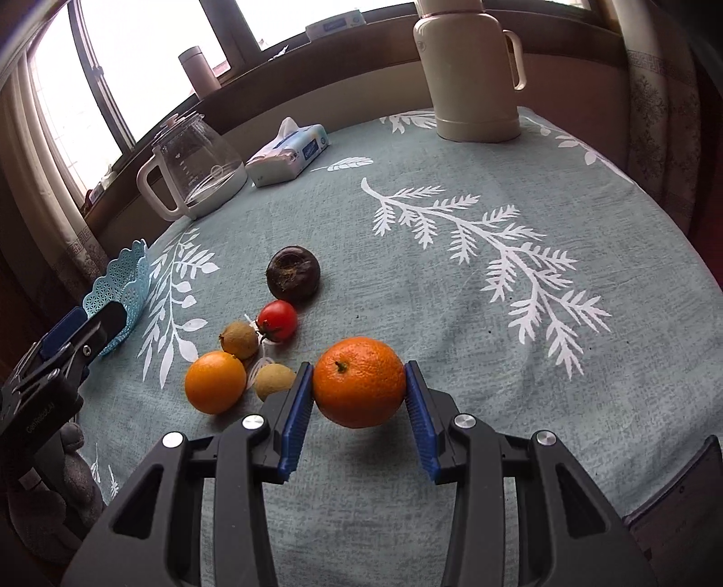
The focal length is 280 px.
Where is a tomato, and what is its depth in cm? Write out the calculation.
Location: (277, 320)
Opposite edges: (266, 338), (289, 303)
Span in pixels = √((289 - 266)² + (338 - 303)²) = 42 px
Physical span ≈ 2.7 cm
Depth = focal length · physical span / span in pixels = 280 · 2.7 / 42 = 18.0 cm
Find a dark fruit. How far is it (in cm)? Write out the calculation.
Location: (292, 272)
Opposite edges: (265, 273), (320, 273)
Span in pixels = 320 - 265 = 55 px
Physical span ≈ 4.1 cm
Depth = focal length · physical span / span in pixels = 280 · 4.1 / 55 = 20.9 cm
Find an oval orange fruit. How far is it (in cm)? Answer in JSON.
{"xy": [360, 384], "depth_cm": 10.0}
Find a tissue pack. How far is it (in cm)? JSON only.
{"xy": [294, 147], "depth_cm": 37.0}
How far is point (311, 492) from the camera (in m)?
0.110
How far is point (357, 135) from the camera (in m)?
0.428
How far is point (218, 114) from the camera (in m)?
0.510
